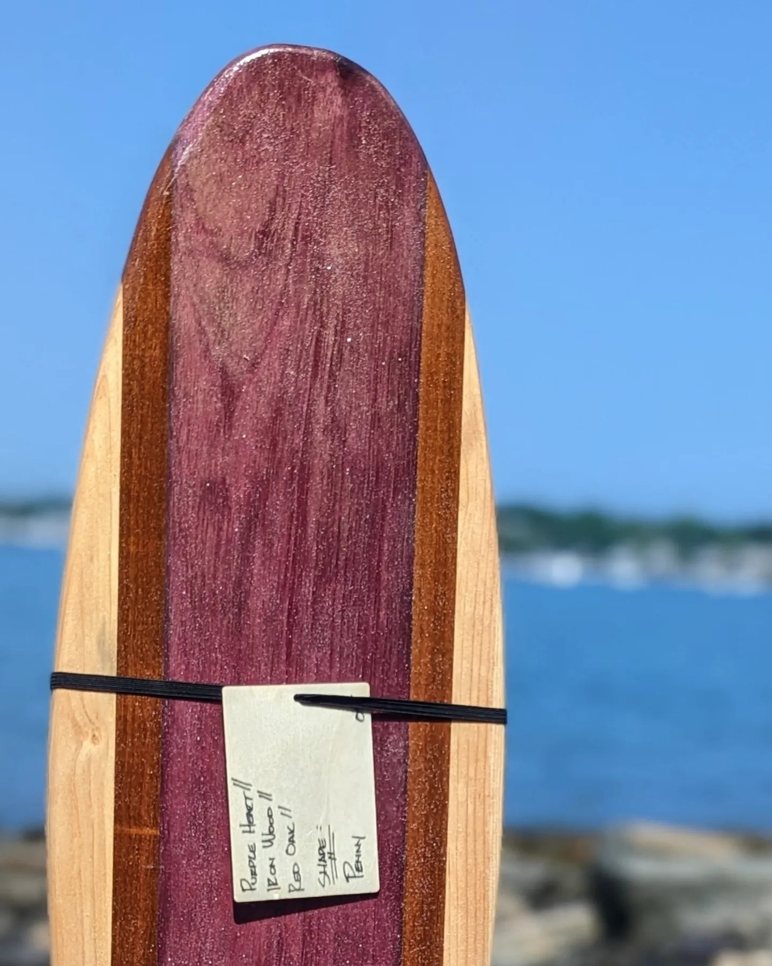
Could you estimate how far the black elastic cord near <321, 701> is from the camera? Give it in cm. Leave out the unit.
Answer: 71.9
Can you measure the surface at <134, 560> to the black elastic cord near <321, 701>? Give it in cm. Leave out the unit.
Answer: 8.1
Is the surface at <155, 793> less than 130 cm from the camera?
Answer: yep
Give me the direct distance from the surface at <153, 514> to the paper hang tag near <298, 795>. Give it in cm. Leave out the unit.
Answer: 10.8
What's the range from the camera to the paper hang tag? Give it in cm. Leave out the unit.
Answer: 71.3
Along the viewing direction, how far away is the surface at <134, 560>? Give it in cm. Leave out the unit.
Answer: 70.5
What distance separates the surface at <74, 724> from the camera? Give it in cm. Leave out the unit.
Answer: 70.0
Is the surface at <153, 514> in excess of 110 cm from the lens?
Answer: nope
